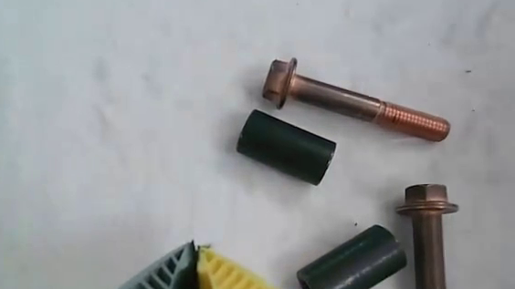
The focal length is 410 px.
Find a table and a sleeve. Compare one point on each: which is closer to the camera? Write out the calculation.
Table: at (68, 102), depth ~ 17.8 cm
Sleeve: at (287, 148), depth ~ 15.3 cm
Depths: 15.3 < 17.8
Closer: sleeve
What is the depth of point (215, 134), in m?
0.171
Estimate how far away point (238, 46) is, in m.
0.182
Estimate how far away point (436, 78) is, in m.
0.174
